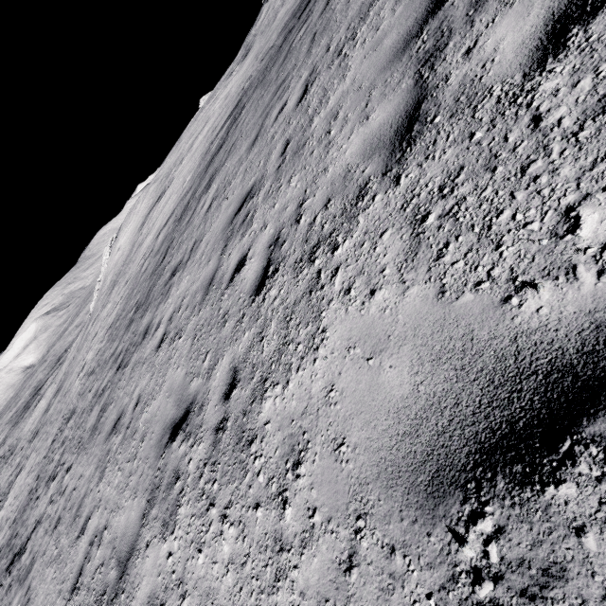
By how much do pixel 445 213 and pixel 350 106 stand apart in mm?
2640

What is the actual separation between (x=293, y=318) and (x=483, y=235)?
175 centimetres

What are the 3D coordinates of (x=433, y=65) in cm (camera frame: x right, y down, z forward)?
(119, -217, 277)

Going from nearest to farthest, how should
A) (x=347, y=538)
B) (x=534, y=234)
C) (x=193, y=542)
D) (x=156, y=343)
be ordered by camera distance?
(x=534, y=234)
(x=347, y=538)
(x=193, y=542)
(x=156, y=343)

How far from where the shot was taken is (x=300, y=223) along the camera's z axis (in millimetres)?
3645

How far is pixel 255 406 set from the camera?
288 cm

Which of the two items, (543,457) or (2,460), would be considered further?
(2,460)

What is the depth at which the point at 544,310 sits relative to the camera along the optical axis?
4.57ft

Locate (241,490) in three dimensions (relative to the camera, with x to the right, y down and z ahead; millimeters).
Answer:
(-517, 1592, 2566)

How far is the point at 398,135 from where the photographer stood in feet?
9.11

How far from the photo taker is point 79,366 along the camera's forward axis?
72.2ft

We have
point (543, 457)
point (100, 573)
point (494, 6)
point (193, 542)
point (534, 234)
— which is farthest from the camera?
point (100, 573)

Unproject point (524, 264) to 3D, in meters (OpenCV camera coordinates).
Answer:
(1.12, -0.19, 1.53)

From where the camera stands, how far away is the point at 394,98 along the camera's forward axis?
308 cm

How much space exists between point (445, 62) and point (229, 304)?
3.63 meters

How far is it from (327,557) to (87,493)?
7.29 meters

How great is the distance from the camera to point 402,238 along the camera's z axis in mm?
2238

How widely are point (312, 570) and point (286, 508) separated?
399 millimetres

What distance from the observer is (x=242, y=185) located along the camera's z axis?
21.9 ft

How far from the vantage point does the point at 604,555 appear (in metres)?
1.00

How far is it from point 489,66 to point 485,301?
1.87 m

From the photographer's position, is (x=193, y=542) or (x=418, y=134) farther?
(x=193, y=542)

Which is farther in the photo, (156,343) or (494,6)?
(156,343)
